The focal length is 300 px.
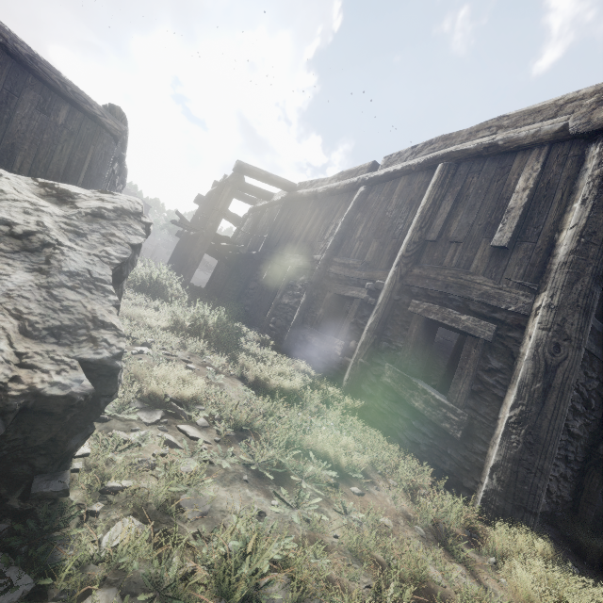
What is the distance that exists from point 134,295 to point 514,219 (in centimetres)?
667

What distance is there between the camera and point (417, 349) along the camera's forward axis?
462 centimetres

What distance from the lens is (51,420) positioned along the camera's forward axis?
1.12m

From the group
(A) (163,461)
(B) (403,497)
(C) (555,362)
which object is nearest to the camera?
(A) (163,461)

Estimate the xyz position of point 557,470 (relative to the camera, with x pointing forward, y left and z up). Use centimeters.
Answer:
(399, -339, -224)

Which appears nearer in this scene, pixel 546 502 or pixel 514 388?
pixel 514 388

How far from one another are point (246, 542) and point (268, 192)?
13631 mm

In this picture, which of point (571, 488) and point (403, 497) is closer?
point (403, 497)

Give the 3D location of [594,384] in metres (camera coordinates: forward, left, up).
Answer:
(4.23, -4.12, -1.17)

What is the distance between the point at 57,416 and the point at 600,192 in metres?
5.08

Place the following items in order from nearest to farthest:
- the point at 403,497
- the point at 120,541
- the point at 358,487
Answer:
the point at 120,541, the point at 358,487, the point at 403,497

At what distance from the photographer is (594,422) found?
4.40 m

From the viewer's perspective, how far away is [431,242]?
521 centimetres

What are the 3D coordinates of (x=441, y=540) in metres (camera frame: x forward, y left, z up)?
(2.33, -1.08, -1.84)

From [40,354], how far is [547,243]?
4.84 meters

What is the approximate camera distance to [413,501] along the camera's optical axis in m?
2.80

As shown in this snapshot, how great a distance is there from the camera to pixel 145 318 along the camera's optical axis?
4.75 metres

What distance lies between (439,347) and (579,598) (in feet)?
43.8

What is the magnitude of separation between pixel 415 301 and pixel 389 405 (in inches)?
65.4

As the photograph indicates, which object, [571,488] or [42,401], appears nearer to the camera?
[42,401]

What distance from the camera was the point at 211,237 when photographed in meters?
10.8

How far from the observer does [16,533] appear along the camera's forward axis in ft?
3.77

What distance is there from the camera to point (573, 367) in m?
3.10
